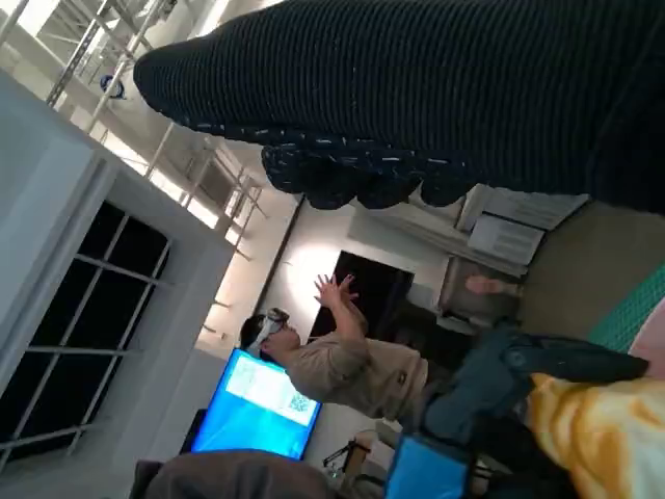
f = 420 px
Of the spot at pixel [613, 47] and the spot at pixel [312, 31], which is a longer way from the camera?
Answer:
the spot at pixel [312, 31]
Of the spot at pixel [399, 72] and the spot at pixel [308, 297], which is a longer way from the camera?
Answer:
the spot at pixel [308, 297]
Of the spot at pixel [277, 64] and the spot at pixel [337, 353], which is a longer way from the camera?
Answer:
the spot at pixel [337, 353]
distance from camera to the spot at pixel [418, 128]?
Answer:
around 0.086 m
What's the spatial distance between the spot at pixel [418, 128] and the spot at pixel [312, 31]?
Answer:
around 0.032 m
